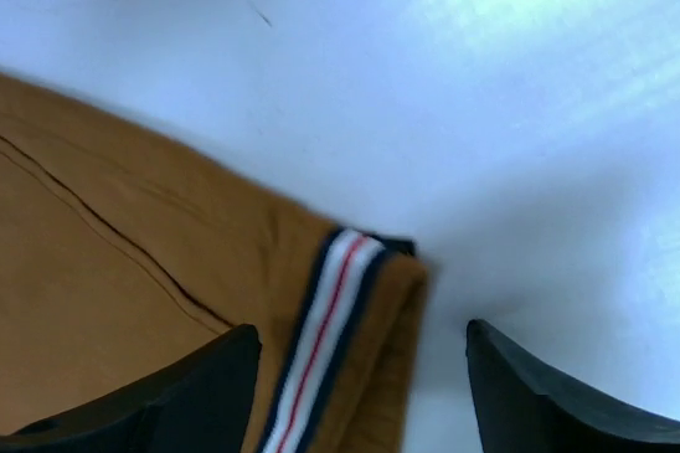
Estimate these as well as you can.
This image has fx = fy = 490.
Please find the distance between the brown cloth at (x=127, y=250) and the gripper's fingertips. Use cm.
Something like 10.1 centimeters.

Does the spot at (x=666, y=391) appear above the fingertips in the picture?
No.

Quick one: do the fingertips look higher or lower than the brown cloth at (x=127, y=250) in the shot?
The fingertips are lower in the shot.

